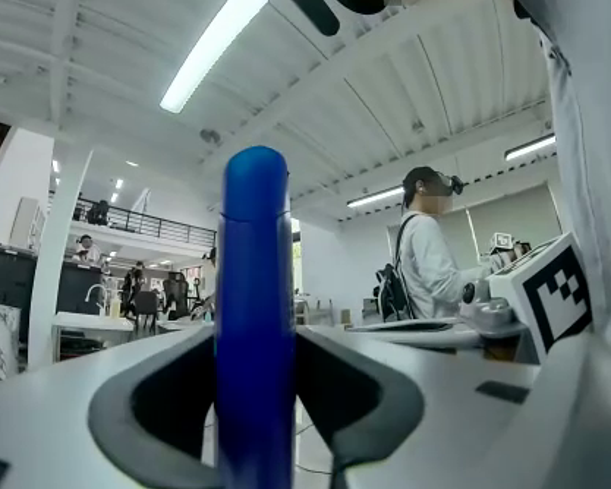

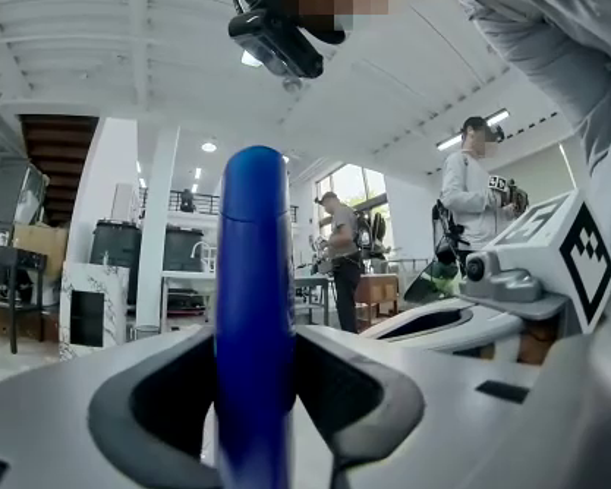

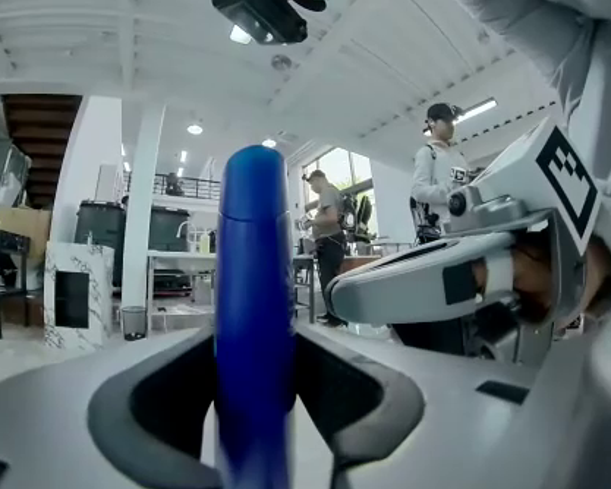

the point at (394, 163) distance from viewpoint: 439 cm
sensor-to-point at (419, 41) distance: 175 cm
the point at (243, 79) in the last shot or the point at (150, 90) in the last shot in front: the point at (150, 90) in the last shot
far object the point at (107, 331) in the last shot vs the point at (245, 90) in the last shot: the point at (245, 90) in the last shot
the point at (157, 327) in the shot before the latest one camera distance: 166 cm
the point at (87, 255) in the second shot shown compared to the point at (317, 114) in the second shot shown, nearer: the point at (87, 255) in the second shot shown
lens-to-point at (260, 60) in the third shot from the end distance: 137 cm
